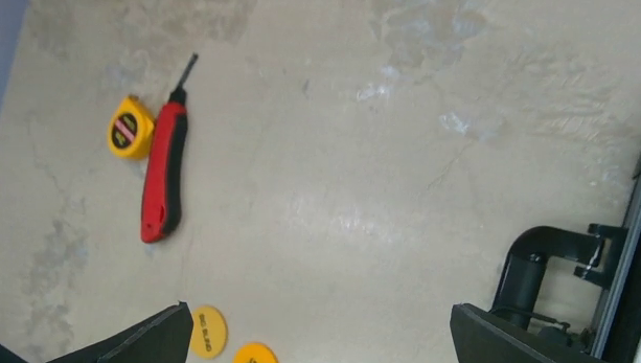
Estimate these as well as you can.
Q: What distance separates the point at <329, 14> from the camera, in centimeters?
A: The depth is 41.5cm.
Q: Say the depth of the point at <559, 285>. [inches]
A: 11.8in or so.
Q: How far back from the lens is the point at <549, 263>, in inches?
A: Roughly 12.0in.
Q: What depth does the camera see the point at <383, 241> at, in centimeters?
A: It's about 36.2cm away.
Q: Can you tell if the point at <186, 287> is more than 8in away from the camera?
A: yes
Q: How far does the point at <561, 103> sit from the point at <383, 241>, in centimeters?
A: About 16.4cm apart.
